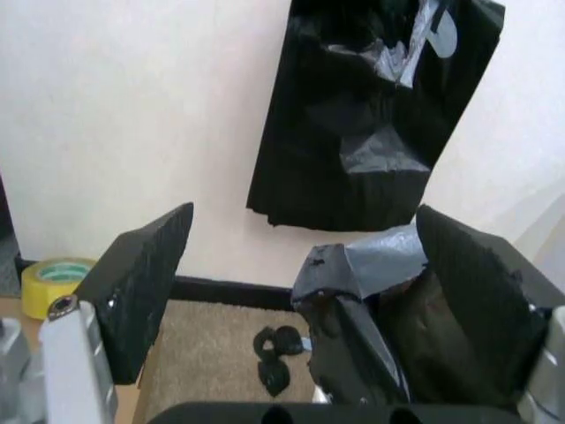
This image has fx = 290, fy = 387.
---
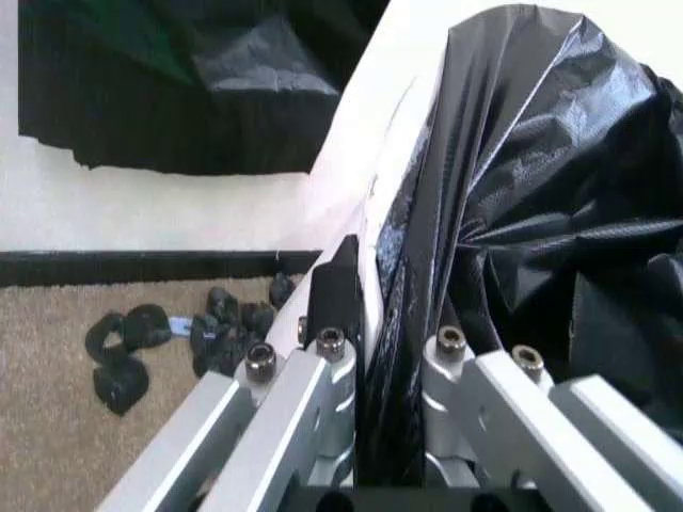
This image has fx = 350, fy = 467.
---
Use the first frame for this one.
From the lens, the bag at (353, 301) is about 0.311 m away.
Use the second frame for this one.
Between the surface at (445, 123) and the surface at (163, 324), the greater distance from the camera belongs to the surface at (163, 324).
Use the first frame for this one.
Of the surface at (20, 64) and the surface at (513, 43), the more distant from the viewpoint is the surface at (513, 43).
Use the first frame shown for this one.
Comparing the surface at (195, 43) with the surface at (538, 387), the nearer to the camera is the surface at (538, 387).
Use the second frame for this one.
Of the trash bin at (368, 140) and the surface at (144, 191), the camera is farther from the trash bin at (368, 140).
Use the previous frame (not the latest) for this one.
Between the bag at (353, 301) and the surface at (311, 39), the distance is 0.256 m.
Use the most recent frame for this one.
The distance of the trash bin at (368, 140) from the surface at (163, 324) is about 0.409 m.
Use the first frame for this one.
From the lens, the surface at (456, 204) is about 0.623 m away.
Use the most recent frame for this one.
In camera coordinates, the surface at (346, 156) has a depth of 0.599 m.
